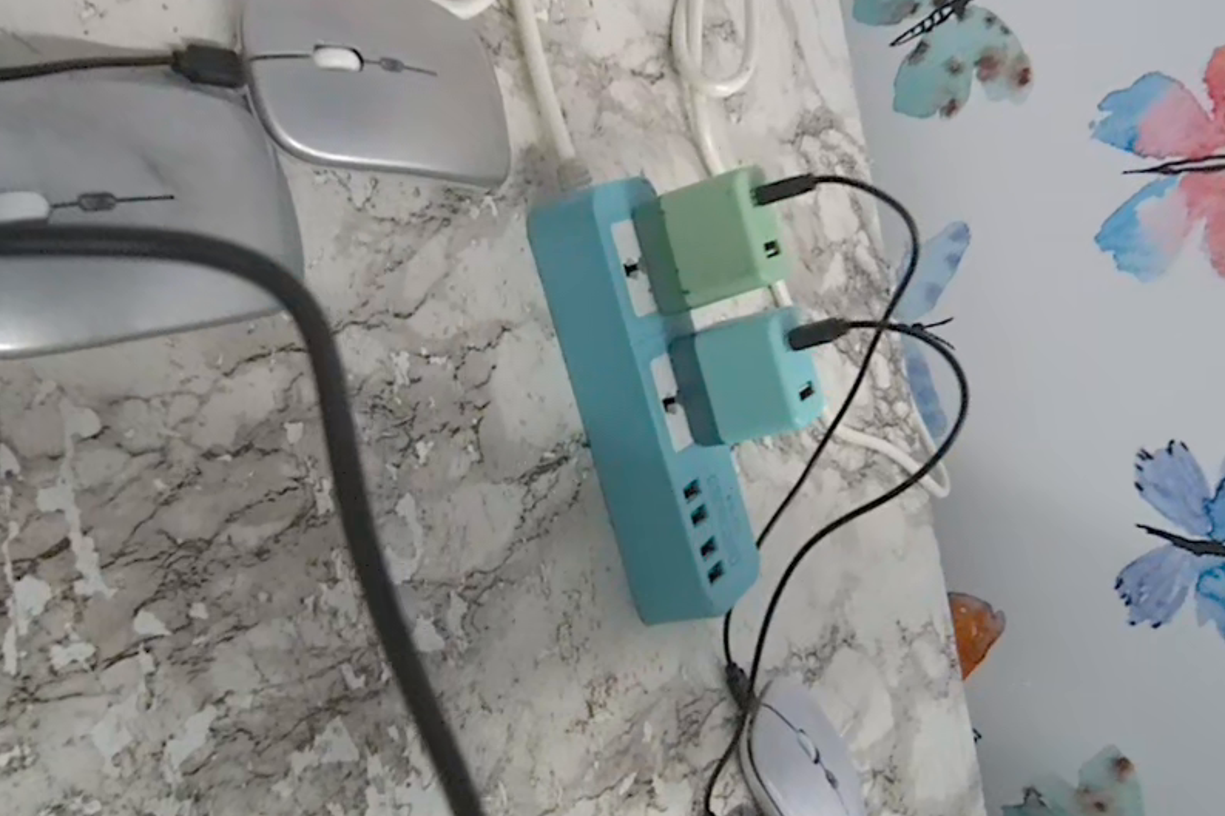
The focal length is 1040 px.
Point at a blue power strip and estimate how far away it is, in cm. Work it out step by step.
Location: (670, 477)
Endpoints: (584, 190), (708, 617)
Span in pixels = √((708 - 584)² + (617 - 190)²) = 445 px
True span ≈ 15.7 cm
Depth = focal length · true span / span in pixels = 1040 · 15.7 / 445 = 36.7 cm
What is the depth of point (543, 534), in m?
0.371
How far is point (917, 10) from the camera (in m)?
0.751
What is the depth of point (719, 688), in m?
0.444
